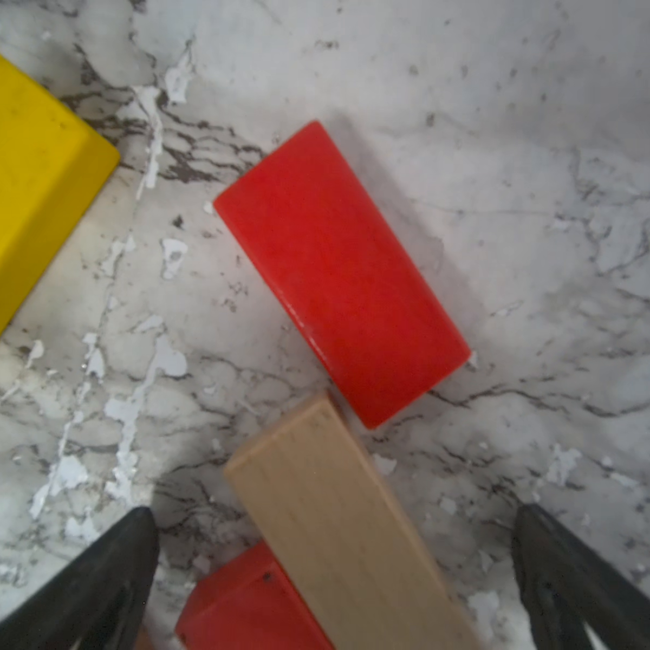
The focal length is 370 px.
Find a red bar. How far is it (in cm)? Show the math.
Pixel: (299, 213)
Edges: (288, 312), (396, 238)
Span in pixels = sqrt((396 - 288)^2 + (312 - 238)^2) = 131 px
Real span ≈ 2.8 cm
Depth = focal length * real span / span in pixels = 370 * 2.8 / 131 = 7.9 cm
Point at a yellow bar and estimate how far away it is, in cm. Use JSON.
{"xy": [0, 177], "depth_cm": 8.0}
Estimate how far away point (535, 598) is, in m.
0.09
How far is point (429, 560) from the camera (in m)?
0.09
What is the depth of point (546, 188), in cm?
9.5
